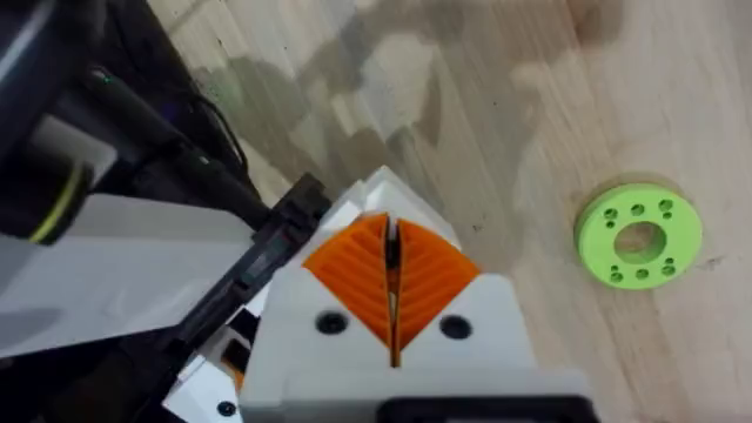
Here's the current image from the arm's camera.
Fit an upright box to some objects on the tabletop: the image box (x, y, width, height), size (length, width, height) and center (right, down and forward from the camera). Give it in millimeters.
green ring: [575, 183, 128, 107], [88, 88, 21], [207, 18, 344] mm

